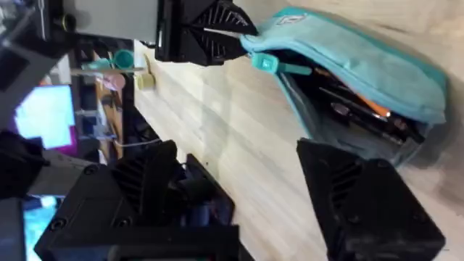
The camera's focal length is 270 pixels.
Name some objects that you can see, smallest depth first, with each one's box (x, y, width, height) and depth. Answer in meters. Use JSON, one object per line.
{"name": "orange pen", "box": [356, 94, 34, 23], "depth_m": 0.228}
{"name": "yellow cup", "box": [136, 73, 19, 17], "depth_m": 0.795}
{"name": "pink cup", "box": [98, 74, 28, 17], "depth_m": 0.800}
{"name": "teal cup", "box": [81, 59, 31, 11], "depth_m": 0.814}
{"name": "teal cup", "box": [112, 49, 22, 21], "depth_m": 0.821}
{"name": "computer monitor", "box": [14, 85, 63, 64], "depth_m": 1.662}

